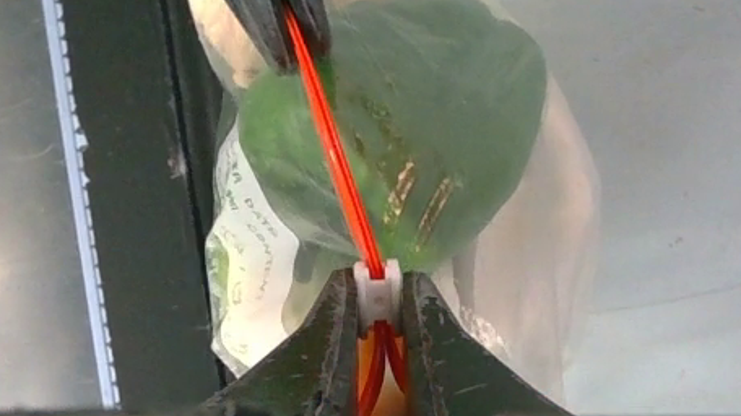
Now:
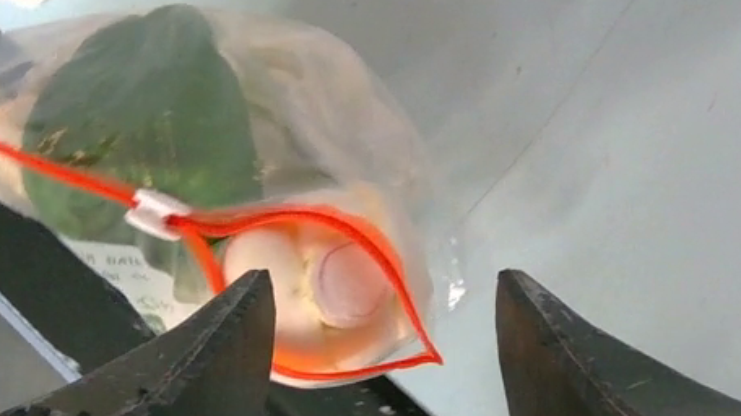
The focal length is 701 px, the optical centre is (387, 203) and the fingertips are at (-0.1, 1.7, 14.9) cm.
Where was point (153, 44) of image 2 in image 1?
[492, 60]
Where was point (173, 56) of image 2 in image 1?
[501, 94]
